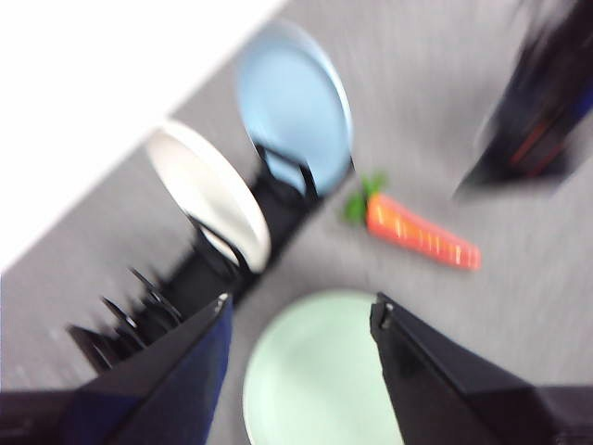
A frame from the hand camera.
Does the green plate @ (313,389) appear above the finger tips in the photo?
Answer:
No.
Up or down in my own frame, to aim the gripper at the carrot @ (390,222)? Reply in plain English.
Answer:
For pointing at the carrot @ (390,222), the required vertical shift in the gripper's frame is down.
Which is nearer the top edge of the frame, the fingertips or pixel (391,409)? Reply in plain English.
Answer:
The fingertips are nearer the top of the frame than pixel (391,409).
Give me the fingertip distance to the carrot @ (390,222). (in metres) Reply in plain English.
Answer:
Measured from the fingertips, the carrot @ (390,222) is 0.399 metres away.
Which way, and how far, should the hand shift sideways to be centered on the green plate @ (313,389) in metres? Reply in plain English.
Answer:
To line the gripper up with the green plate, it needs to move 0.011 metres right.
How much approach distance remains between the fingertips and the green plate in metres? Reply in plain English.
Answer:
The green plate lies ahead of the gripper tips, along the gripper axis, by 0.255 metres.
